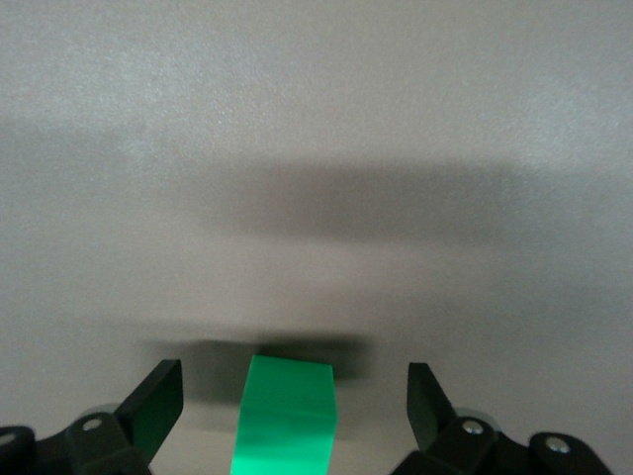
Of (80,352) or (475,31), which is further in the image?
(80,352)

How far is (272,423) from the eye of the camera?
0.128 metres

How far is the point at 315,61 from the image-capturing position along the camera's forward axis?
135 mm

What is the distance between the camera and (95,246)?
0.148 meters

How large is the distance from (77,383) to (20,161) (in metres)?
0.092

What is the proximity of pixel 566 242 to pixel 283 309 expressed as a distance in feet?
0.379

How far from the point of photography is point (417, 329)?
0.157 meters

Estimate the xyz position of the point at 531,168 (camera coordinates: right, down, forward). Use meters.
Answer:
(0.080, -0.028, 0.144)

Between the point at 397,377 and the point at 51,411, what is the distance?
0.484 feet

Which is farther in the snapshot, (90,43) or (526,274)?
(526,274)

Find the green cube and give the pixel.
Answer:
[286, 416]

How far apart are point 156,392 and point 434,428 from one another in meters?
0.091

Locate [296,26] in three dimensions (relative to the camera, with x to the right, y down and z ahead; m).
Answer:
(-0.008, -0.075, 0.132)

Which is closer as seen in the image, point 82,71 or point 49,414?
point 82,71

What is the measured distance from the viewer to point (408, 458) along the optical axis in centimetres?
8.5

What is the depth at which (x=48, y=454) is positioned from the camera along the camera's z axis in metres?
0.100

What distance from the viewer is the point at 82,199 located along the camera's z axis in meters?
0.144

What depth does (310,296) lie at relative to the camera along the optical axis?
15.3cm
